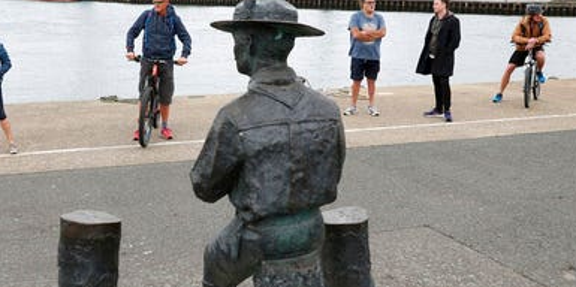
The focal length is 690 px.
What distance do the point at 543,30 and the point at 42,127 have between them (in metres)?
8.06

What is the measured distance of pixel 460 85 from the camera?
1438 centimetres

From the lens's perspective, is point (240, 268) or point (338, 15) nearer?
point (240, 268)

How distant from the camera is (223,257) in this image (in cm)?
290

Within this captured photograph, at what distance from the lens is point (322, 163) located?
282 cm

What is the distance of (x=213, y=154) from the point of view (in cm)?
275

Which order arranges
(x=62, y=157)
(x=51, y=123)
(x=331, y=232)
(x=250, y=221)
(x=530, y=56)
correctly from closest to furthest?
1. (x=250, y=221)
2. (x=331, y=232)
3. (x=62, y=157)
4. (x=51, y=123)
5. (x=530, y=56)

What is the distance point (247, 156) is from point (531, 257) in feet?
10.7

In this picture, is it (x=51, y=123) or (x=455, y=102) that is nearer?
(x=51, y=123)

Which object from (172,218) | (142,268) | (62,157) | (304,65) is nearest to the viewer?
(142,268)

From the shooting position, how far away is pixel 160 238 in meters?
5.27

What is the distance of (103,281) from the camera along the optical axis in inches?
131

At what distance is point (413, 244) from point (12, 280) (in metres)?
2.93

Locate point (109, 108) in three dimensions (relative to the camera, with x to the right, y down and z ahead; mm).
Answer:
(-2800, -551, 10647)

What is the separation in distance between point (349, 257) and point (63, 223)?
1.57 metres

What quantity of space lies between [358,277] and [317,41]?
1387 inches

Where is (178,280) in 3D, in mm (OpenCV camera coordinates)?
(-725, 908, 4563)

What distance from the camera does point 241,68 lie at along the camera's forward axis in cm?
294

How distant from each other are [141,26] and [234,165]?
19.6 ft

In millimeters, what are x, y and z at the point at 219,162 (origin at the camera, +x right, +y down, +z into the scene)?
(-274, 75, 2741)

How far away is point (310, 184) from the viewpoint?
9.19 feet

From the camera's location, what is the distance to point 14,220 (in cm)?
553

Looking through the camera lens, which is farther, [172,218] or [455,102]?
[455,102]
